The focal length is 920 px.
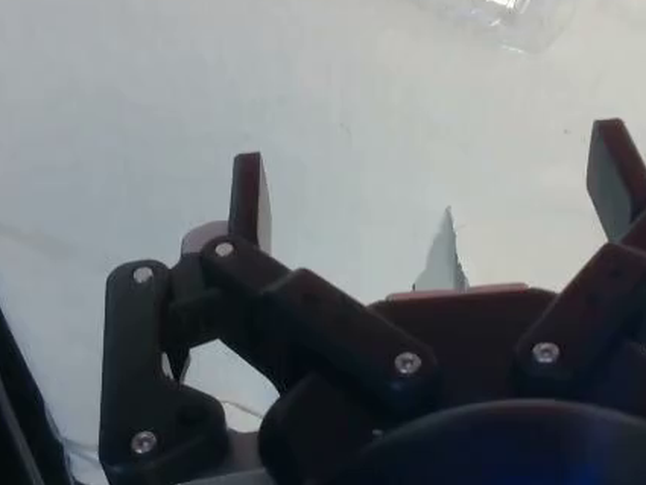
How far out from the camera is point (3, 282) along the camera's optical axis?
750mm

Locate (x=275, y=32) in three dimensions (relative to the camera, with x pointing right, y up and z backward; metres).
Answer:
(-0.030, 0.133, -0.594)

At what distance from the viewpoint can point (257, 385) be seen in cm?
83.4

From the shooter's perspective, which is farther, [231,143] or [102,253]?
[102,253]

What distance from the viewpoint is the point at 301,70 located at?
611mm

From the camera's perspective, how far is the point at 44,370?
826mm

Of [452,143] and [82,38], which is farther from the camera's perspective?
[452,143]

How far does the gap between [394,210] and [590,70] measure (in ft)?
0.56

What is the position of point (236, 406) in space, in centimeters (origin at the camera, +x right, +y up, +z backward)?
(-8.1, -15.3, -85.2)

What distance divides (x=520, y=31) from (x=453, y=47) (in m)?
0.08

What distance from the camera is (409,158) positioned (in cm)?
65.9

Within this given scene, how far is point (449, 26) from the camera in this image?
58.8cm

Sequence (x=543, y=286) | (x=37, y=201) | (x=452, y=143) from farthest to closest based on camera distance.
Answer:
(x=543, y=286) > (x=37, y=201) > (x=452, y=143)

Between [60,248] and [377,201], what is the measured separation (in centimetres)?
25.2

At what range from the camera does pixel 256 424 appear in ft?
2.80

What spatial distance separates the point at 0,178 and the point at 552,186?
40.1 cm

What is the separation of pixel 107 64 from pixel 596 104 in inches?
12.78

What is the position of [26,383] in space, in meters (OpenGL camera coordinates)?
(-0.274, -0.131, -0.851)

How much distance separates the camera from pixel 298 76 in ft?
2.02

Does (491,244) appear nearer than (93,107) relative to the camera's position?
No

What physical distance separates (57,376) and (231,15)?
405mm

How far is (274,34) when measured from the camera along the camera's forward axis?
0.59 metres

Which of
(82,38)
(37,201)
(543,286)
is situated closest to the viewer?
(82,38)
